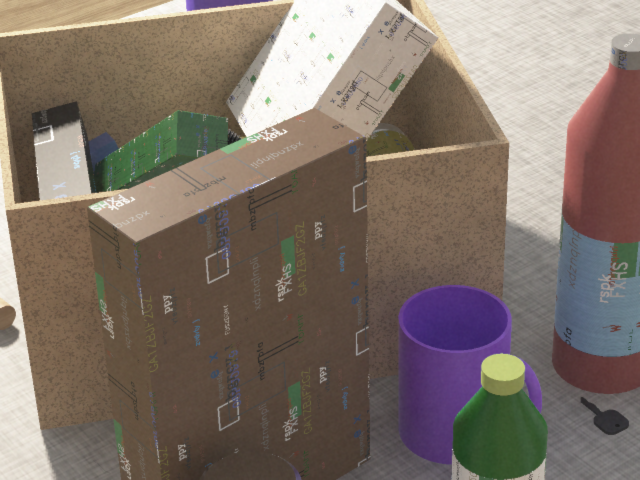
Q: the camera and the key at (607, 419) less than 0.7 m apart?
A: no
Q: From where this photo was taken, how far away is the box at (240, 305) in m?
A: 1.16
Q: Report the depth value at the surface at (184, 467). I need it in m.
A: 1.20
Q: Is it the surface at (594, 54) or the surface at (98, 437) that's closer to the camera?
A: surface at (98, 437)
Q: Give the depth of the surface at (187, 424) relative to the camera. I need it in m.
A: 1.18
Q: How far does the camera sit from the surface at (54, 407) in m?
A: 1.38
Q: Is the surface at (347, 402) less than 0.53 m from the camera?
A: no
